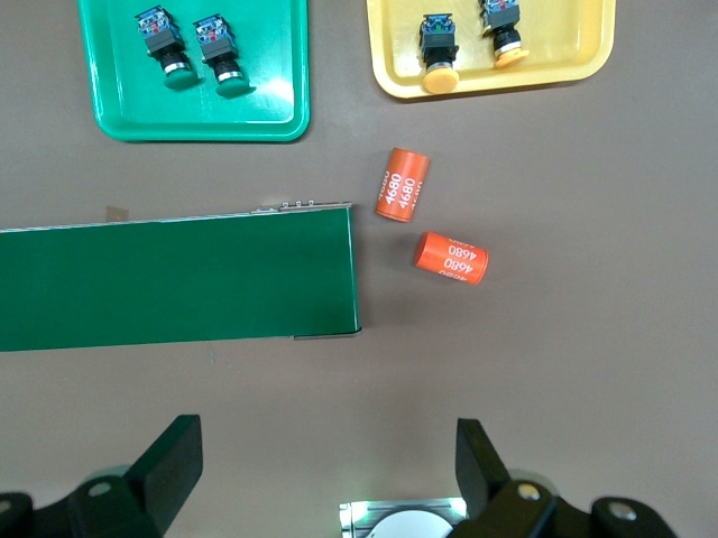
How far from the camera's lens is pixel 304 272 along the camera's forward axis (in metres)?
0.506

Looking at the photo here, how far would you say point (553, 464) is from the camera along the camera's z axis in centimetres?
64.7

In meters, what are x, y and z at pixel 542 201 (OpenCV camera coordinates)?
(0.228, -0.088, 0.546)

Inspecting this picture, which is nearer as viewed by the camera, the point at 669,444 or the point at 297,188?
the point at 297,188

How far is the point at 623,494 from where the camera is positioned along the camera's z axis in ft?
2.165

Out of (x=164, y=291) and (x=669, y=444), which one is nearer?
(x=164, y=291)

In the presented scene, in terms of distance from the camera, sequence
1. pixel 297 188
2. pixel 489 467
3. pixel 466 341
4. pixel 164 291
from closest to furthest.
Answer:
1. pixel 489 467
2. pixel 164 291
3. pixel 297 188
4. pixel 466 341

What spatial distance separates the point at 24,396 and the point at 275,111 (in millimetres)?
556

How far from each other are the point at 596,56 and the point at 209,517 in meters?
0.837

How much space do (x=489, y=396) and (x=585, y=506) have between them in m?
0.251

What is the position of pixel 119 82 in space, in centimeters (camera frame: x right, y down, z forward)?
(-29.1, -22.7, 51.7)

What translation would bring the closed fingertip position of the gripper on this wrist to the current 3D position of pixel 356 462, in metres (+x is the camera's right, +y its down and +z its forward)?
(0.002, 0.230, 0.489)

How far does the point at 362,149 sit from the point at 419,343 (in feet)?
0.884

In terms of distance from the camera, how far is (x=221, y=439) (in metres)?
0.647

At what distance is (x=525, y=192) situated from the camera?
1.785 ft

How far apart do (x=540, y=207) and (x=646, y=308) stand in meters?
0.208

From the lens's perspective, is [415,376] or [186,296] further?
[415,376]

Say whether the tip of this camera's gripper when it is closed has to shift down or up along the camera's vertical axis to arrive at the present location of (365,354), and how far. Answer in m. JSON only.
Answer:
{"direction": "down", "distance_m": 0.057}

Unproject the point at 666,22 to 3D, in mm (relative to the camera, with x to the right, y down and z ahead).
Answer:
(347, -282, 490)

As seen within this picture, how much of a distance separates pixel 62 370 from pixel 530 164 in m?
0.703

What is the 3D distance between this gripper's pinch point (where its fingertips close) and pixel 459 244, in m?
0.396

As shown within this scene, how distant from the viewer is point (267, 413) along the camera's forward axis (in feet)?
2.076

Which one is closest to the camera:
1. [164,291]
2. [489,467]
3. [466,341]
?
[489,467]

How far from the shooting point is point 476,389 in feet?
2.023

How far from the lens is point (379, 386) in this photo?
618mm

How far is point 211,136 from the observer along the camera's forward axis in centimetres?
51.1

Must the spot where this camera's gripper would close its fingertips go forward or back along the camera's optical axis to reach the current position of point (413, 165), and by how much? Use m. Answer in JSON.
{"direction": "forward", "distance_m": 0.348}
